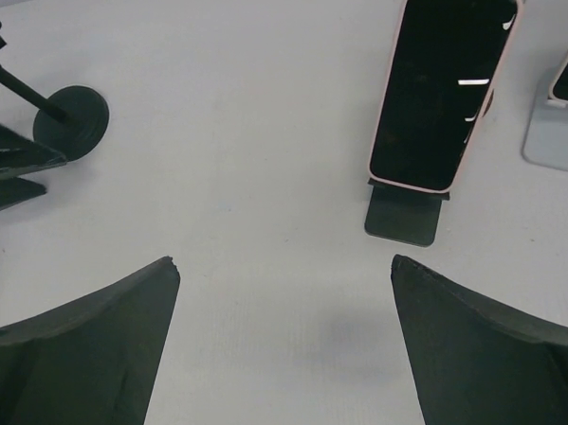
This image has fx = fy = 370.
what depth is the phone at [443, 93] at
0.268 m
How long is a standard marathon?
About 42.2 kilometres
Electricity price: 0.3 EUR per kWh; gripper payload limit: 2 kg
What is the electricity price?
The electricity price is 0.3 EUR per kWh.
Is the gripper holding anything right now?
No, nothing
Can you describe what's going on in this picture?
Two dark gripper fingers reach in from the bottom of the view over a pale tabletop. A phone with a dark screen and a pinkish edge rests on a black stand at the upper right, and part of another device on a light stand shows at the right edge. At the left there is a dark object with a round base and a rod, only partly in view.
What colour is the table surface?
The table surface is white or very light grey.
